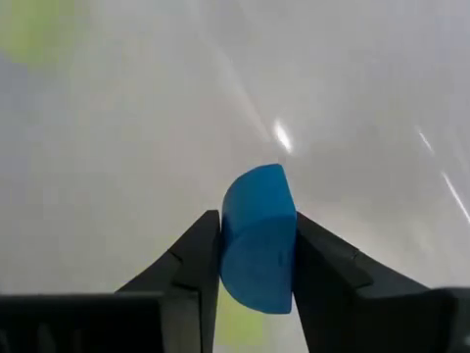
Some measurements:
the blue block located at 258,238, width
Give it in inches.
0.8 in
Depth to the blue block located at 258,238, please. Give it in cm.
9.0 cm
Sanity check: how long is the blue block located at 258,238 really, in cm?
4.6 cm
